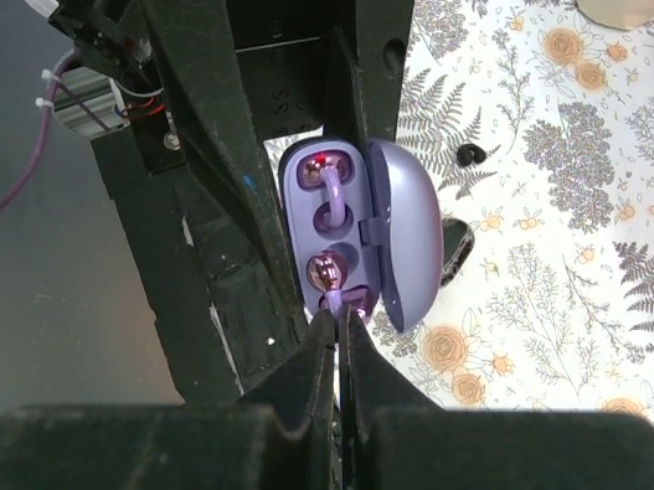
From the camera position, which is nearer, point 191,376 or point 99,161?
point 191,376

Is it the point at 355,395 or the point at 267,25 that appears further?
the point at 267,25

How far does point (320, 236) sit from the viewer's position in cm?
15.7

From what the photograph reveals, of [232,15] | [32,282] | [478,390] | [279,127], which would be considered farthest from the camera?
[32,282]

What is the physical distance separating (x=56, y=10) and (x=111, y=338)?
0.883ft

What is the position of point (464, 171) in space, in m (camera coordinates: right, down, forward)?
(0.133, -0.070, 0.468)

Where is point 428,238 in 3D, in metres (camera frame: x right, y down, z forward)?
(0.030, -0.002, 0.143)

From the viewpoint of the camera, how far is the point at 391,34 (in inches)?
5.88

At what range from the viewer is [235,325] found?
448mm

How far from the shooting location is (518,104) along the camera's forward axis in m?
0.48

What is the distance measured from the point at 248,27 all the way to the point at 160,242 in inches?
13.27

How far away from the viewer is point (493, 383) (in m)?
0.43

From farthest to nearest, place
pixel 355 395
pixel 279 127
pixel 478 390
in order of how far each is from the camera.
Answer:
pixel 478 390 > pixel 279 127 > pixel 355 395

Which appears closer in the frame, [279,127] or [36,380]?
[279,127]

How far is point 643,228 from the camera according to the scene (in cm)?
45.4

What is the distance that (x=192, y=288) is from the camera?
0.46 metres

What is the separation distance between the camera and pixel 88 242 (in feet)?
1.53

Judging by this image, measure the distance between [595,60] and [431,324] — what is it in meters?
0.32

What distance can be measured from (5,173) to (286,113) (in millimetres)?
408

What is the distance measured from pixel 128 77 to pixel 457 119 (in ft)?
1.00

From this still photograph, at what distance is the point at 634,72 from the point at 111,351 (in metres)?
0.58

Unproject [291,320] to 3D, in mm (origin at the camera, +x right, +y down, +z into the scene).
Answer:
(-33, 70, 449)

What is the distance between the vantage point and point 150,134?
476 millimetres
